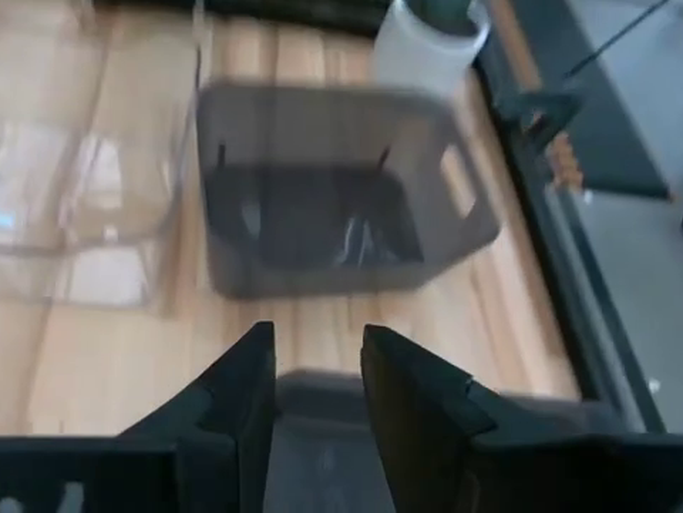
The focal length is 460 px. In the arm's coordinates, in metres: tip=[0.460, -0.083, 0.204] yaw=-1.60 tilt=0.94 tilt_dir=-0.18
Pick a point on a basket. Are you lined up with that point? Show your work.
Basket: at (313, 436)
Going straight down, the gripper lands at: (228, 467)
Gap right in the image ~ 0.053 m
Gap up in the image ~ 0.020 m
Image right, in the arm's axes = (cos(yaw), sin(yaw)) = (cos(-1.60), sin(-1.60)) = (-0.029, -1.000)
Image up, in the arm's axes = (-sin(yaw), cos(yaw)) = (1.000, -0.029)
Move = gap right * image right + gap up * image up = 0.053 * (-0.029, -1.000) + 0.020 * (1.000, -0.029) = (0.018, -0.054) m
New position = tip + move = (0.460, -0.083) + (0.018, -0.054) = (0.478, -0.137) m
Length of the move = sqrt(0.018**2 + (-0.054)**2) = 0.057 m
Lined up (within 0.02 m)? 0.057 >= 0.02, so no
